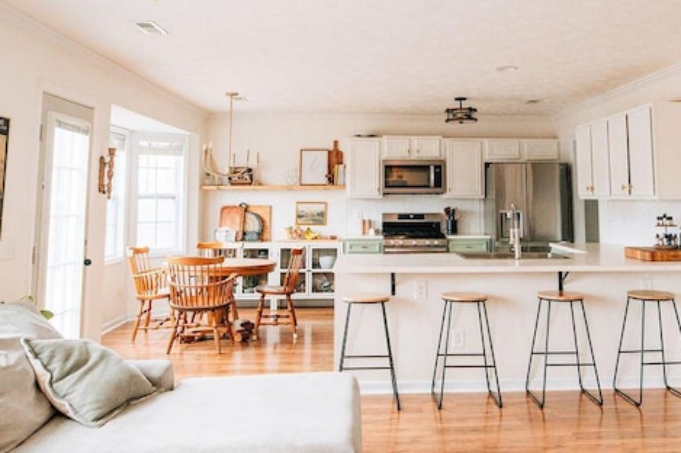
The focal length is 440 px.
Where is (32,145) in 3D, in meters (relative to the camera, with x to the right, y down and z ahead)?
(-2.13, -0.57, 3.20)

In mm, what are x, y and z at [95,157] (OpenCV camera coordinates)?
(-2077, -595, 3882)

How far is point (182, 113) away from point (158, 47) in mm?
2098

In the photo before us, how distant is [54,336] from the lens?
2.27m

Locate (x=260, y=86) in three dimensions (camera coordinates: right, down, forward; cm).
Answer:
(-85, -152, 475)

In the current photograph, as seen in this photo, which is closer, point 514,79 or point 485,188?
point 514,79

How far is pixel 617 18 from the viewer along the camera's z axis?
275 cm

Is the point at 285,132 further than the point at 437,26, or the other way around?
the point at 285,132

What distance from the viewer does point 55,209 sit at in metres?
3.51

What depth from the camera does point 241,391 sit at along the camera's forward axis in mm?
2213

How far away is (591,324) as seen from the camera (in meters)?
3.35

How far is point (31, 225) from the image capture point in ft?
10.6

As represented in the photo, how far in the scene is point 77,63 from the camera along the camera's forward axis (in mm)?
3640

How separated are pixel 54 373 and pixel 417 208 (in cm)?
498

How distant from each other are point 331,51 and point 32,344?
2787 mm

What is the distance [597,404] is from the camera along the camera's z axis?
305cm

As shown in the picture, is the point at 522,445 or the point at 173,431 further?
the point at 522,445

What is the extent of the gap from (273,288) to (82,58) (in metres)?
2.91

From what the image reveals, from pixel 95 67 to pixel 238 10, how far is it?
175 cm

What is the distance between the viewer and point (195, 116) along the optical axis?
19.7 feet

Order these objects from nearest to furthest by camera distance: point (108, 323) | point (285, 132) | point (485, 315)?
point (485, 315), point (108, 323), point (285, 132)

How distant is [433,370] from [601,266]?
150 cm

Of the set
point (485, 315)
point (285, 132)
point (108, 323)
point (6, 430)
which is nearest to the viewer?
point (6, 430)
